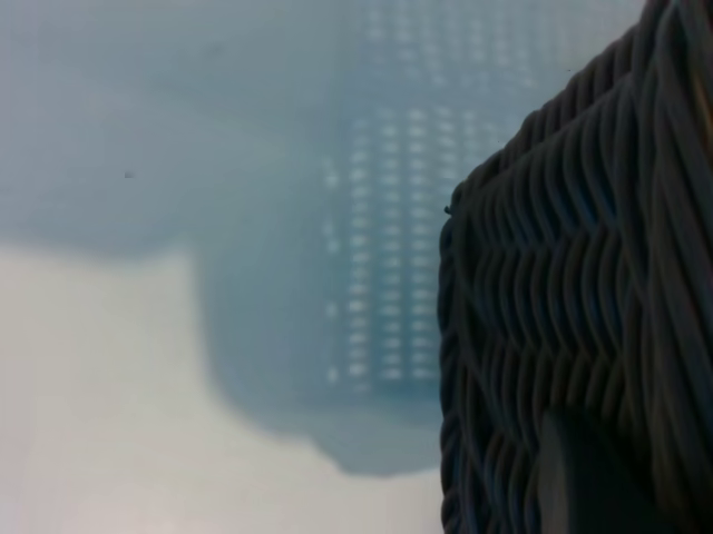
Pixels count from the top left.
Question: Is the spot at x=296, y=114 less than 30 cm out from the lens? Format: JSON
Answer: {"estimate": true}

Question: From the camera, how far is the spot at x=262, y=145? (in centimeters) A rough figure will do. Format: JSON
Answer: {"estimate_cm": 19}

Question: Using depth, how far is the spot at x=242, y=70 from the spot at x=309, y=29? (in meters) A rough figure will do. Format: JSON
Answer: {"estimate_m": 0.03}

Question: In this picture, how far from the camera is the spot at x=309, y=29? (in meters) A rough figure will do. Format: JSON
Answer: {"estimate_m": 0.19}

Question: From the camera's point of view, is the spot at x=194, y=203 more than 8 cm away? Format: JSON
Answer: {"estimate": true}

